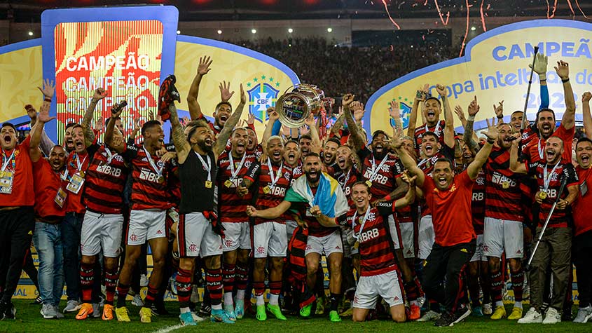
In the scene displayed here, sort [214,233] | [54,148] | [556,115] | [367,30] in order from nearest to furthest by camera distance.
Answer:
[214,233]
[54,148]
[556,115]
[367,30]

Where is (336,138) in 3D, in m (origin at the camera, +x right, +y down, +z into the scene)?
(0.56, -0.39, 9.34)

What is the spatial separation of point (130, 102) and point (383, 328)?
8.54 meters

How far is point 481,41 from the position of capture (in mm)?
14258

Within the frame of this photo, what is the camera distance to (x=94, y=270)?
795 cm

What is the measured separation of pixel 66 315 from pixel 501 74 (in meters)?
9.94

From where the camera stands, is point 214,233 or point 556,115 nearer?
point 214,233

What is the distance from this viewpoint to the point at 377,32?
3212 centimetres

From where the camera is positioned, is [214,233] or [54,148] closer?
[214,233]

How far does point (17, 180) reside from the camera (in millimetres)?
7734

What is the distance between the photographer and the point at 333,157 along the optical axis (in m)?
9.13

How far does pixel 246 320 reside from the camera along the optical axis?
791cm

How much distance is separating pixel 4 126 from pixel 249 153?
2887 mm

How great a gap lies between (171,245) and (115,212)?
1.13 metres

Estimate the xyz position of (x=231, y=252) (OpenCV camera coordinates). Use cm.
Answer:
(-77, 102, 805)

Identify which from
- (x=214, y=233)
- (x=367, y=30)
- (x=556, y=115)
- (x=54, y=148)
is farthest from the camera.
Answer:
(x=367, y=30)

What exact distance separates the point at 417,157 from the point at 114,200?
3.95 metres

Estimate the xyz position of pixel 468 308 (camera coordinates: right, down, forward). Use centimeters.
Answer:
(195, 160, 763)

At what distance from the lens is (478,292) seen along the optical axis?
27.5 feet

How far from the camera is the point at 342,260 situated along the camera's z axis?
820 cm

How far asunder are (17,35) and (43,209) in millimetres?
25960

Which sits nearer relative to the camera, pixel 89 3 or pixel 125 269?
pixel 125 269

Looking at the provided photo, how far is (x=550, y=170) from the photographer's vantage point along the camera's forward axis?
301 inches
